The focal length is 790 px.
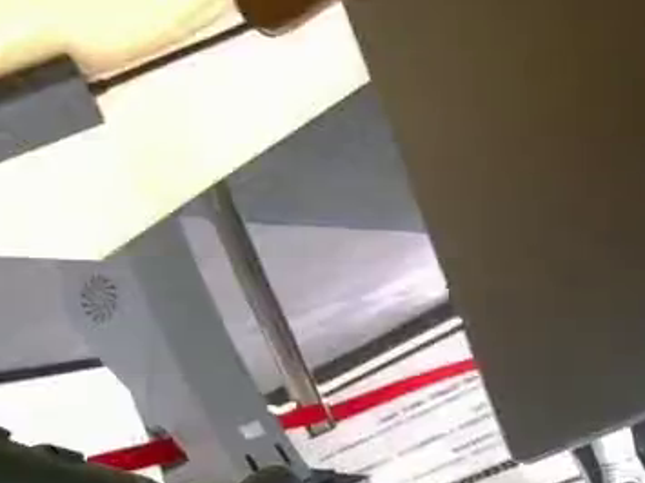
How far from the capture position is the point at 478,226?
25.6 centimetres

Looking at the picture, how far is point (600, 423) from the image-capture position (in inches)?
9.01

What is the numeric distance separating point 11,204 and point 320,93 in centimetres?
20.7

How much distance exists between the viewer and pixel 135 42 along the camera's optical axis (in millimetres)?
410

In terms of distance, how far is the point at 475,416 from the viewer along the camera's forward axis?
553.5cm

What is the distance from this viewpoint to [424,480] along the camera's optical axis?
5575 millimetres

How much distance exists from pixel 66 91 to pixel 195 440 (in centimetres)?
108.8

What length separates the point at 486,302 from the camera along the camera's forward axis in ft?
0.824

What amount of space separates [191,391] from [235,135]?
3.052ft

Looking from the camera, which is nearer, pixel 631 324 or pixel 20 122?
pixel 631 324

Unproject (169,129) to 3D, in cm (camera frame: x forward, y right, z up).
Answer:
(50.5, -9.2, 6.7)

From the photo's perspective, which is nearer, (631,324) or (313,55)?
(631,324)

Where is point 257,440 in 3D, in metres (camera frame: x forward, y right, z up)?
(1.426, -0.117, -0.365)

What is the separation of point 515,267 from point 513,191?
2.5 cm

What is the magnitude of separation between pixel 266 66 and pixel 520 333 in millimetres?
287

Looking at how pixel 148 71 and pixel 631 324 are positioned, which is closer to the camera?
pixel 631 324

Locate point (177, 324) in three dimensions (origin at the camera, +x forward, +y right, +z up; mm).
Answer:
(1470, -263, -155)

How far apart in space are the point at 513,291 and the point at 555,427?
0.148 feet

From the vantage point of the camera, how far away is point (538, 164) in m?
0.248

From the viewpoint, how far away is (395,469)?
18.467 feet

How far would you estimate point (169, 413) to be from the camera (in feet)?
4.670
